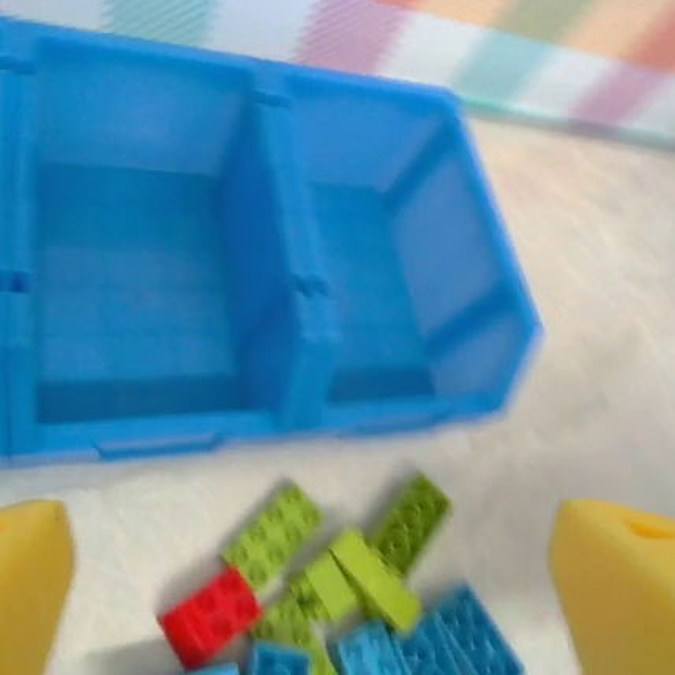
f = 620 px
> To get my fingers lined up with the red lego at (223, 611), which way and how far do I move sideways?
4.6 centimeters to the left
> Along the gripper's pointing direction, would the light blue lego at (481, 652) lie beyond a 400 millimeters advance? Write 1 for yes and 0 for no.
0
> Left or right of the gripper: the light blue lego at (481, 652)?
right
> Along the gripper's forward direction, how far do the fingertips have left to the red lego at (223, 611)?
16.0 centimeters
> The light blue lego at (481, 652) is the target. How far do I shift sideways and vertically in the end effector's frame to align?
10.7 centimeters to the right, 28.6 centimeters down
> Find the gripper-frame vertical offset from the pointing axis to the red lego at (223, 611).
22.9 centimeters down
